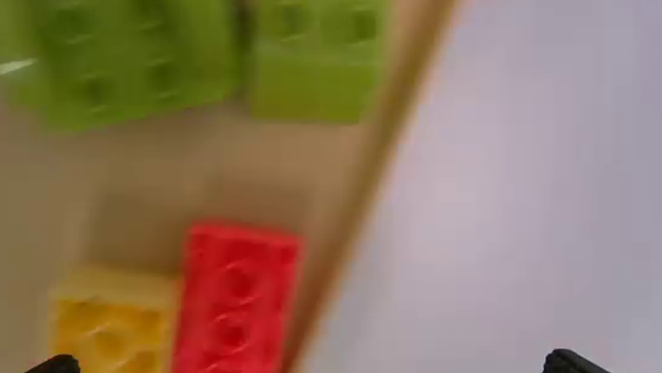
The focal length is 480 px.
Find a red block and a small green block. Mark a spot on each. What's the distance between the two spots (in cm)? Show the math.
Red block: at (235, 323), depth ≈ 14.9 cm
Small green block: at (319, 57), depth ≈ 12.0 cm
Gap in the image plane ≈ 7.8 cm
Depth gap = 14.9 - 12.0 = 2.9 cm
Straight-line distance = √(gap in the image plane² + depth gap²) = √(7.8² + 2.9²) = 8.3 cm
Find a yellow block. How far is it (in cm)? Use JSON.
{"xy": [112, 367], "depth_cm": 13.4}
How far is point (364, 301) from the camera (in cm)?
16.5
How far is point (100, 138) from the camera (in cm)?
14.3
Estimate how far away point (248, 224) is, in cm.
15.3
